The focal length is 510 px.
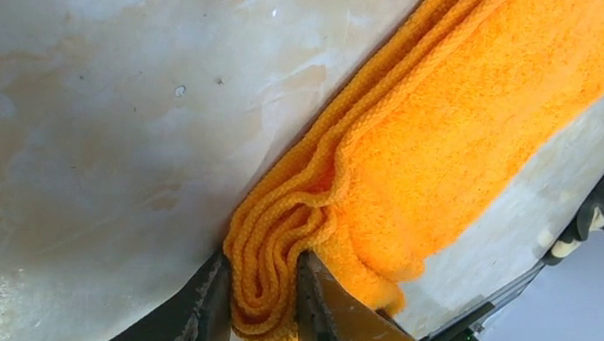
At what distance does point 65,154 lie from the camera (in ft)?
0.29

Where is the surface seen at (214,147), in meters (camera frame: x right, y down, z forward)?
(-0.020, -0.005, 0.116)

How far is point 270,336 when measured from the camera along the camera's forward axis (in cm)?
14.5

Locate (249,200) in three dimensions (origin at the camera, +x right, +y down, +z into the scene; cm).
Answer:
(-1.5, 0.8, 13.6)

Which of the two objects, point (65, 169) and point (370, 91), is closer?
point (65, 169)

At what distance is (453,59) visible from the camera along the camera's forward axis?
0.15 meters

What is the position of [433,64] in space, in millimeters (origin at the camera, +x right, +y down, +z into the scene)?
(34, -27, 137)

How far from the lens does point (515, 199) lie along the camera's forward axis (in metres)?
0.38

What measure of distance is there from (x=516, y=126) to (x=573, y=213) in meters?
0.54

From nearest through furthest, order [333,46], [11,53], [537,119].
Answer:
[11,53] → [333,46] → [537,119]

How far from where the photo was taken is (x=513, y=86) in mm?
183

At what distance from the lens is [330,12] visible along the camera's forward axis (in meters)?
0.12

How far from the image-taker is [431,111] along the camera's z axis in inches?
6.21

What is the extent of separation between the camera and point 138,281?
12.6 cm

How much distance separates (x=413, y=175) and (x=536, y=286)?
753 millimetres

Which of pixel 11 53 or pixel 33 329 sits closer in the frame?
pixel 11 53

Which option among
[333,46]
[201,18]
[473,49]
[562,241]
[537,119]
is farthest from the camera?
[562,241]

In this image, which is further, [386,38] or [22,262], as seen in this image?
[386,38]

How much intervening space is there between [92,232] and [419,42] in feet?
0.31

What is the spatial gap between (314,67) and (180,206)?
0.152 ft

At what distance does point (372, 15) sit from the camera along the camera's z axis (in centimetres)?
12.7

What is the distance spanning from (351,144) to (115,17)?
7.1cm

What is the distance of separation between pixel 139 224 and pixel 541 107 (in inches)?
6.68
